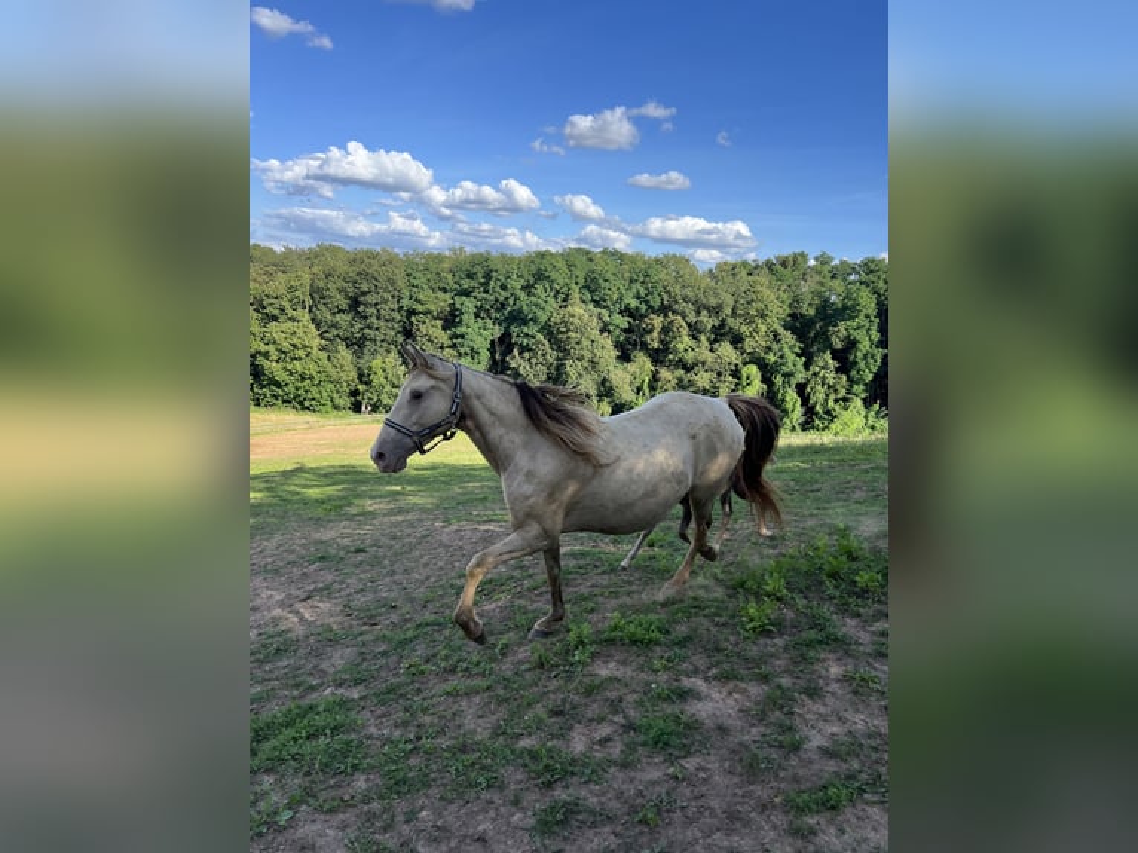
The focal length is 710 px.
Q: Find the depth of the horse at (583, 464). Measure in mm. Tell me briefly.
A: From the viewpoint of this photo, the horse at (583, 464) is 3786 mm away.
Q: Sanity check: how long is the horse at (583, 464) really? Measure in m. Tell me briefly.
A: The maximum extent of the horse at (583, 464) is roughly 2.150 m.
